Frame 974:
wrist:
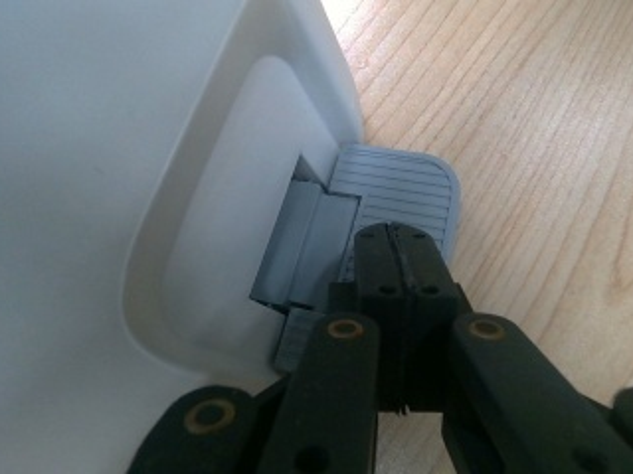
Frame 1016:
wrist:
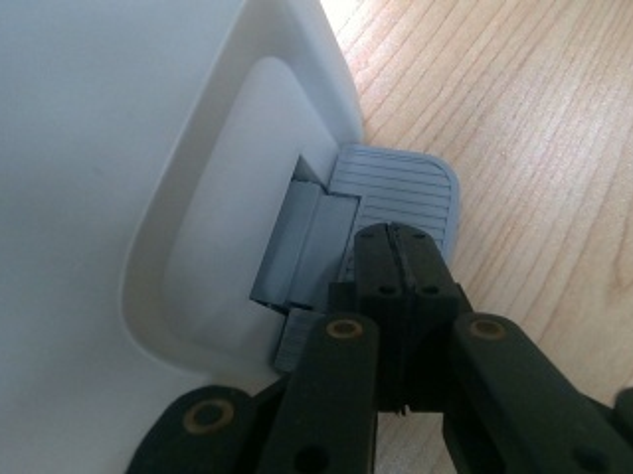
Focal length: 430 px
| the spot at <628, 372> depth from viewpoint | 3.8 inches |
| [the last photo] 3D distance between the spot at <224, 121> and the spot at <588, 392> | 4.1 inches |
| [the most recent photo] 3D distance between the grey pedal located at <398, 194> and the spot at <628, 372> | 2.7 inches |
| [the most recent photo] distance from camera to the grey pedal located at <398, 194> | 4.2 inches |
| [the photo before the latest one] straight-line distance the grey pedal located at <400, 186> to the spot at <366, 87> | 2.5 inches |
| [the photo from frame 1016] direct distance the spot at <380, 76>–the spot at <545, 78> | 2.2 inches |
